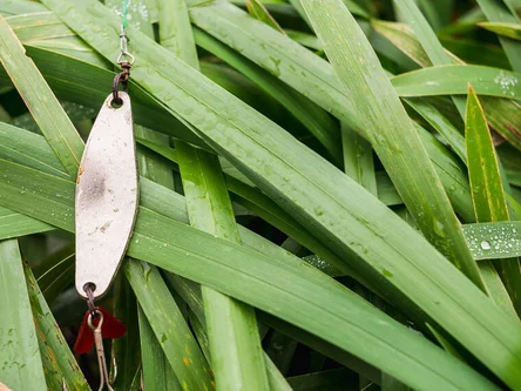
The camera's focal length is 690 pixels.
[INFO] the silver metal blade at 106,197 → the treble hook at 102,369 length: 5.0 cm
[INFO] the silver metal blade at 106,197 width (real): 1.8 cm
[INFO] length of the red fabric tassel at 107,330: 1.6 cm
[INFO] est. length of the silver metal blade at 106,197: 6.0 cm
